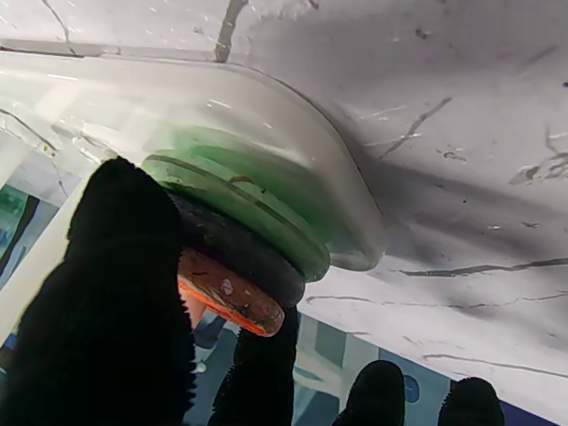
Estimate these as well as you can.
the surface at (450, 265) depth value (meters)	0.139
far object the surface at (225, 412) vs the surface at (471, 334)	surface at (471, 334)
camera depth of the surface at (427, 179) (meters)	0.104
the surface at (102, 62) camera distance (meters)	0.135
the surface at (449, 138) z distance from camera (meters)	0.089
depth at the surface at (452, 194) (meters)	0.105
the surface at (225, 412)–the surface at (452, 194) distance (meters)	0.085
